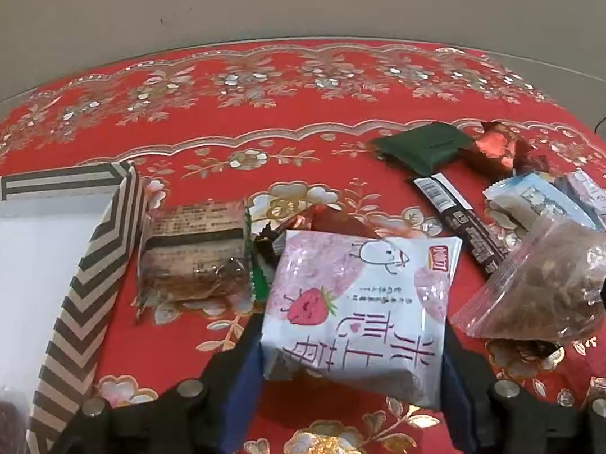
Edge to edge, the white-and-pink strawberry-print snack packet spans 0.057 m.
The depth of the white-and-pink strawberry-print snack packet is 0.104 m.
